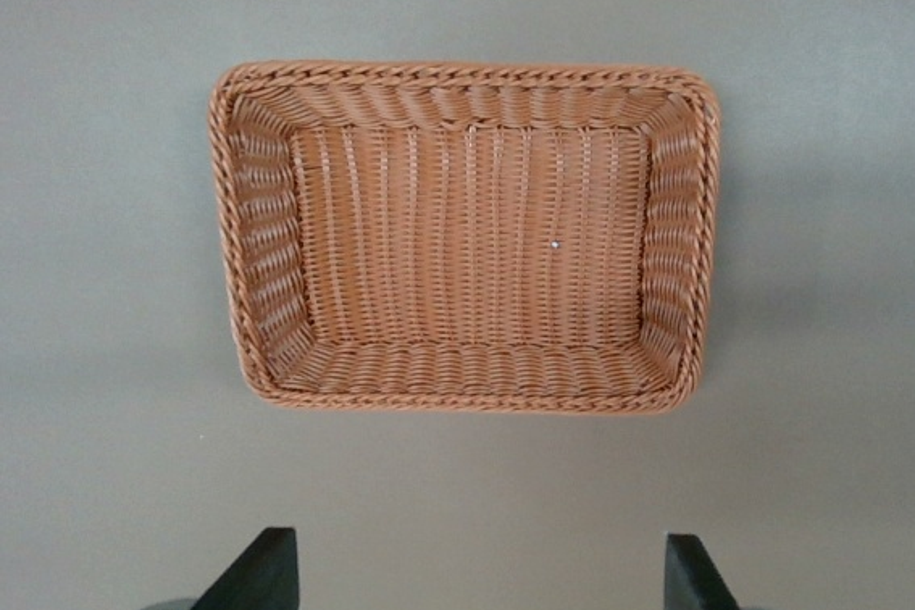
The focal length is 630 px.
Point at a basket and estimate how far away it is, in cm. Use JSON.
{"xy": [457, 236], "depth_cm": 49.5}
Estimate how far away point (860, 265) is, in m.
0.503
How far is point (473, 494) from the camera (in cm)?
56.1
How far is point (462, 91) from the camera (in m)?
0.426
